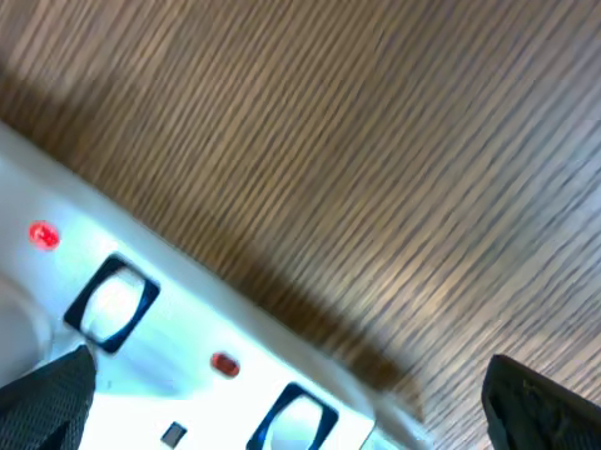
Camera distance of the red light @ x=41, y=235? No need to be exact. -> 10 centimetres
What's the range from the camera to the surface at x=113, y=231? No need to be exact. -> 10 centimetres
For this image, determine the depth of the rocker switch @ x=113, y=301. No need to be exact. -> 10 centimetres
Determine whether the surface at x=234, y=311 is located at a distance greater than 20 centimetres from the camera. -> no
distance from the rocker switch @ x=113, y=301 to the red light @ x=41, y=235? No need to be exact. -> 2 centimetres
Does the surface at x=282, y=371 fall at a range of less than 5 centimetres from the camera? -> no
